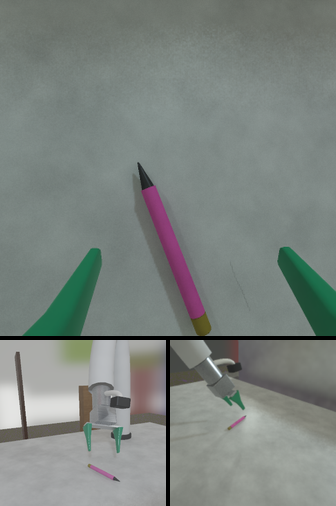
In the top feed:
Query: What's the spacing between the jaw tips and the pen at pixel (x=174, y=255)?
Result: 5 cm from the fingertips.
